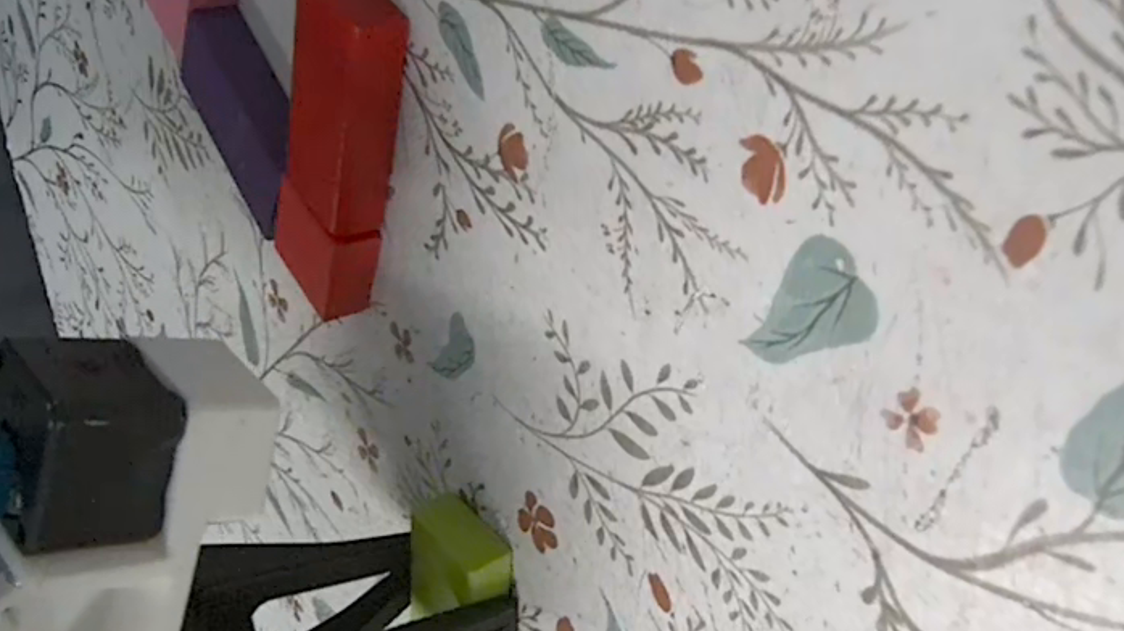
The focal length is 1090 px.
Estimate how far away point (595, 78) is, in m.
0.222
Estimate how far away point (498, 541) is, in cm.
30.7
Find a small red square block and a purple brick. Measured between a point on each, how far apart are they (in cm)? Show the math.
Small red square block: pixel (334, 268), depth: about 30.3 cm
Purple brick: pixel (237, 86), depth: about 31.7 cm
Difference in the image plane: about 6.1 cm
Depth difference = 31.7 - 30.3 = 1.4 cm
Straight-line distance = sqrt(difference in the image plane^2 + depth difference^2) = sqrt(6.1^2 + 1.4^2) = 6.3 cm
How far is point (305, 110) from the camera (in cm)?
28.5
